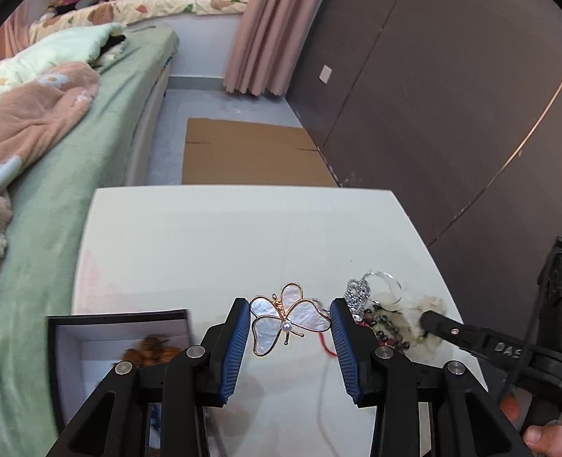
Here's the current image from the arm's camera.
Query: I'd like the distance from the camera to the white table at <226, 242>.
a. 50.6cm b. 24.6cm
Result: b.
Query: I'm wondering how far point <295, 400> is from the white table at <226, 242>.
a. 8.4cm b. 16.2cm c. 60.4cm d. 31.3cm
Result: b.
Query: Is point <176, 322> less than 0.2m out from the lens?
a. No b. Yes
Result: b.
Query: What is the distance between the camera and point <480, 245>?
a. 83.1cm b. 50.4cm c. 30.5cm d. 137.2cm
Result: b.
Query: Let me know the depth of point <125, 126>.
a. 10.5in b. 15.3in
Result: b.
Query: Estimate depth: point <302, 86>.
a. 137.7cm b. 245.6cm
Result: a.
